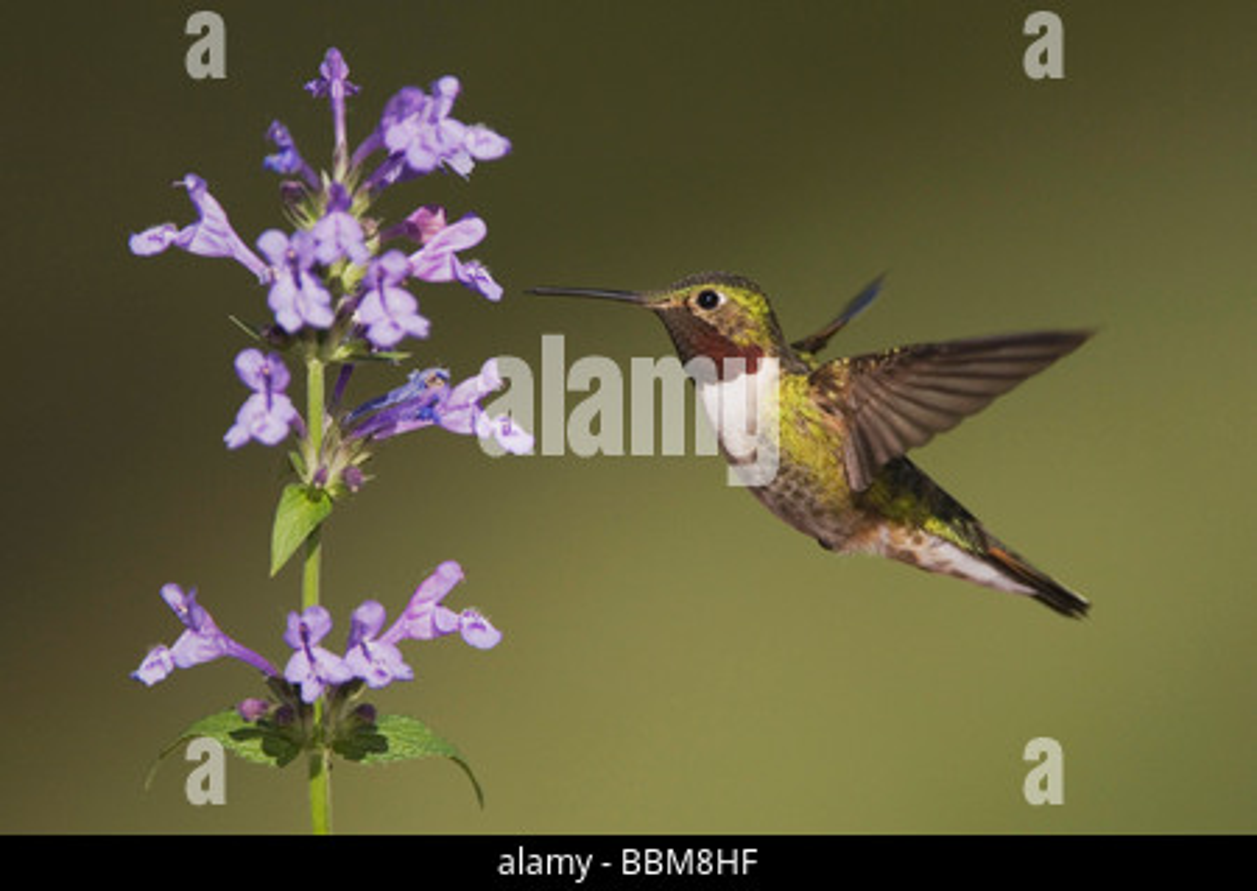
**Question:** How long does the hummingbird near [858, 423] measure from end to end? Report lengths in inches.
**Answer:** 4 inches

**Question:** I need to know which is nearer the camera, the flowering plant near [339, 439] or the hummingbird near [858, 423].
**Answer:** The flowering plant

